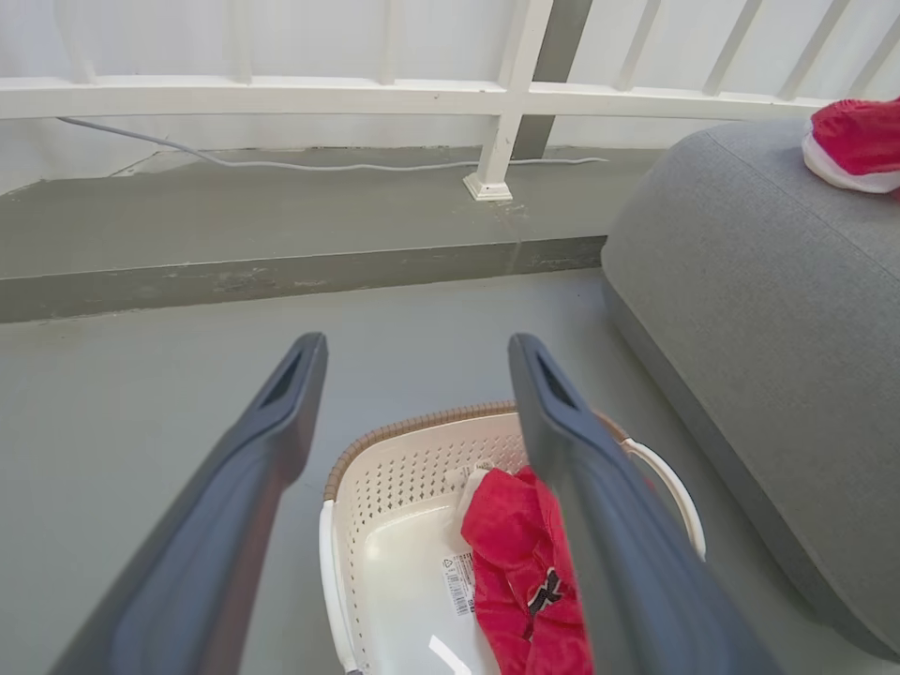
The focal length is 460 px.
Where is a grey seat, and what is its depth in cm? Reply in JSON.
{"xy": [786, 310], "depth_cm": 40.2}
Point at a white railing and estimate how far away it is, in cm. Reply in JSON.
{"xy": [326, 93], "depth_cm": 62.1}
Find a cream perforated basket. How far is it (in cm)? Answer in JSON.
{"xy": [382, 487], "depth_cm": 45.4}
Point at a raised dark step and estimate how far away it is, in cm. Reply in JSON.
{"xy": [178, 272], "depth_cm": 61.8}
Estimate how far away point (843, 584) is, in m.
0.367
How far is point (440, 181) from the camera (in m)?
0.835
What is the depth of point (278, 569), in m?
0.445
